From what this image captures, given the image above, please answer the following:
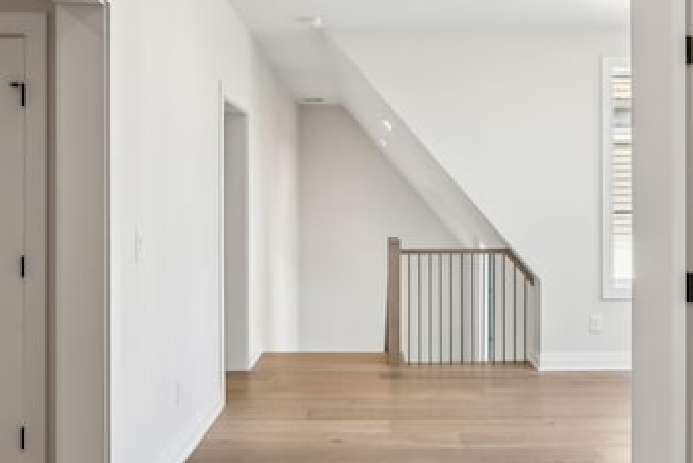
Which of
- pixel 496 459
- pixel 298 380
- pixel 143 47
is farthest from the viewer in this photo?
pixel 298 380

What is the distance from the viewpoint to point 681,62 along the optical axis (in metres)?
2.15

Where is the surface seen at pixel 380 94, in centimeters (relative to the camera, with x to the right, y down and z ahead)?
(28, -111, 560)

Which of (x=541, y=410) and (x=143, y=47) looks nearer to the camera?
(x=143, y=47)

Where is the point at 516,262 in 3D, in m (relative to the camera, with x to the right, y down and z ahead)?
(1.42, 0.25, 5.72)

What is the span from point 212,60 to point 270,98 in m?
2.64

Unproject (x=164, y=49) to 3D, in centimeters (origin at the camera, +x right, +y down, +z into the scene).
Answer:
(-86, -86, 331)

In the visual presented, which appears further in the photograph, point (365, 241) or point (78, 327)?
point (365, 241)

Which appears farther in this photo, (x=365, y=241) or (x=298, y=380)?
(x=365, y=241)

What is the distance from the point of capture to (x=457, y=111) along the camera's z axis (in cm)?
551

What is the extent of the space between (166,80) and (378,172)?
636 cm

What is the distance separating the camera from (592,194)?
5.49m

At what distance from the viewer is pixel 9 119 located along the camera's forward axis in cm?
308

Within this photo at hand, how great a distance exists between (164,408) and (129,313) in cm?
72

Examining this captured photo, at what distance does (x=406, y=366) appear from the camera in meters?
5.67

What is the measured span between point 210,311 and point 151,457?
1.30 metres

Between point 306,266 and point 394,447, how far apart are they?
5.92 m

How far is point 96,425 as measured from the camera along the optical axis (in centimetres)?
259

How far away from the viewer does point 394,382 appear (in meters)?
5.16

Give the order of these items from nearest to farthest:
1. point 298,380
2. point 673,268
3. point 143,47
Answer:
point 673,268 < point 143,47 < point 298,380

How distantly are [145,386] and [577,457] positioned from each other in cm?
219

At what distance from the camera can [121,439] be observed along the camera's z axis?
275 cm

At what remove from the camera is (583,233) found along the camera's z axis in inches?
217
